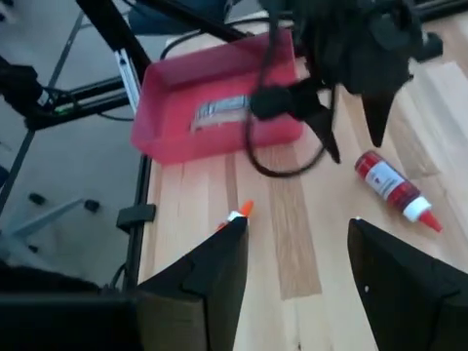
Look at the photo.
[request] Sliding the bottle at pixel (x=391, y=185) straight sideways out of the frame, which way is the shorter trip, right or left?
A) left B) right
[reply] B
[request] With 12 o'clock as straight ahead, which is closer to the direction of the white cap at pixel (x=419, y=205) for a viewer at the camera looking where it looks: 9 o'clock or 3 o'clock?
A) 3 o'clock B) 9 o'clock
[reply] A
